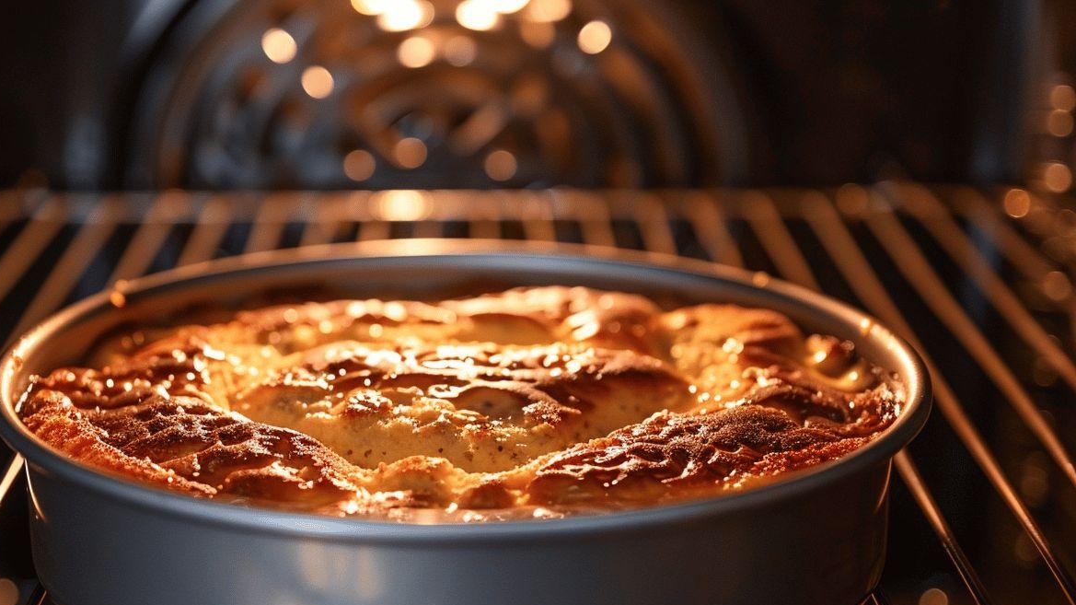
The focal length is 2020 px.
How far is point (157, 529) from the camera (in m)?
0.49
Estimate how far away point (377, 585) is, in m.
0.48
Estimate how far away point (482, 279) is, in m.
0.71
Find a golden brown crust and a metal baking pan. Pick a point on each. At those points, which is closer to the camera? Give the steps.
Golden brown crust: at (467, 404), depth ~ 58.9 cm
Metal baking pan: at (457, 574), depth ~ 47.8 cm
Depths: 47.8 < 58.9
Closer to the camera: metal baking pan
